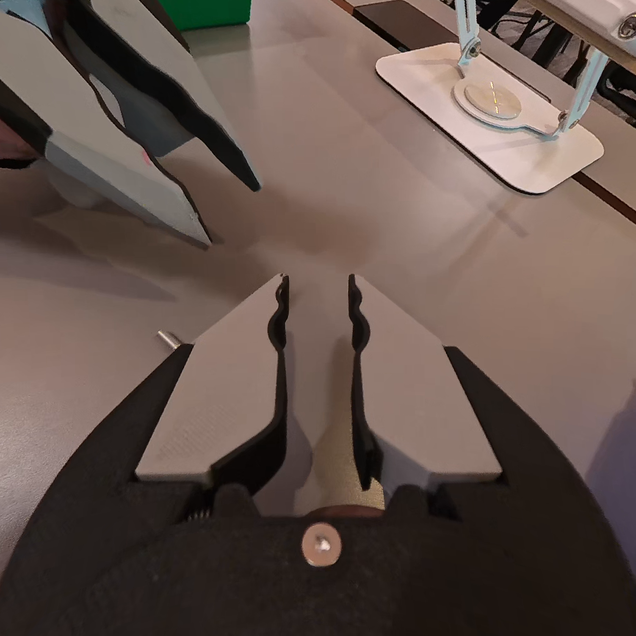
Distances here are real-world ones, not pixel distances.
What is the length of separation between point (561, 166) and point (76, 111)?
39.3 cm

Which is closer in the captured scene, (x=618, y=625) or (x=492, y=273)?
(x=618, y=625)

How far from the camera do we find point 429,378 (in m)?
0.084

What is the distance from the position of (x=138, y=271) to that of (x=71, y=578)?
0.587 feet

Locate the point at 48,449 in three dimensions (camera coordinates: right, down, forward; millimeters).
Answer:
(-120, 58, 154)

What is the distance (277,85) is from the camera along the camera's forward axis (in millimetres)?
315

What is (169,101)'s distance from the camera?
15.5 centimetres

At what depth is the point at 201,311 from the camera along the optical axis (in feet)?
0.646

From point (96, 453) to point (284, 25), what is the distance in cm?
46.5

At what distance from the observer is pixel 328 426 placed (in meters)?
0.179

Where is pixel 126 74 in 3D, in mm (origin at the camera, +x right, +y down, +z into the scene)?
(-84, -107, 148)

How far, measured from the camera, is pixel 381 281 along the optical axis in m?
0.230

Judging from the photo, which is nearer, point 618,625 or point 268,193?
point 618,625

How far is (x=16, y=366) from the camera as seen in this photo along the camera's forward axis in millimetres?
167

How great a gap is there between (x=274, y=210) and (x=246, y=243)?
0.036m

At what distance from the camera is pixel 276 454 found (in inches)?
2.94

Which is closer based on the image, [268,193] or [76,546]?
[76,546]

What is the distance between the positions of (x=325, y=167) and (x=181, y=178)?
111 mm

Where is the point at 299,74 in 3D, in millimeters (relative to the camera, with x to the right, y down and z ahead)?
(-18, -241, 330)

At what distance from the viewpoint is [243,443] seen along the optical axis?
0.069 metres

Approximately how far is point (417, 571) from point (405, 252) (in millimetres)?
221
